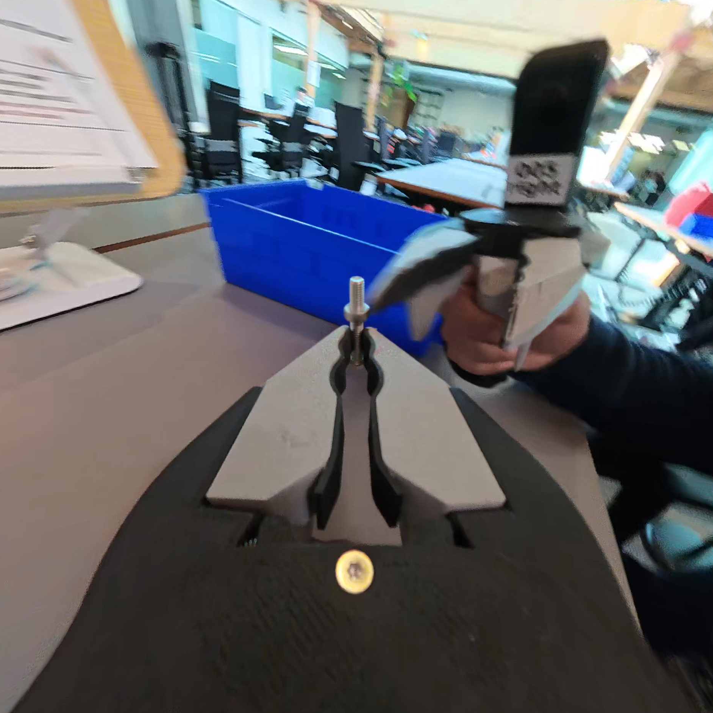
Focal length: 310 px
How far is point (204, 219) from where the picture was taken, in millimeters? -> It's 566 millimeters away.
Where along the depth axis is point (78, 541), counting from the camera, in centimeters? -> Point (78, 541) sits about 15.2 centimeters away.
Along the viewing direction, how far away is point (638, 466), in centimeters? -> About 34.5 centimeters.
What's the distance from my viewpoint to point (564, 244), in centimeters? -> Roughly 15.9 centimeters from the viewpoint.
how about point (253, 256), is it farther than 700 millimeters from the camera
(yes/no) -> No
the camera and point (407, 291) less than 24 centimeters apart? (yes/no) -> Yes
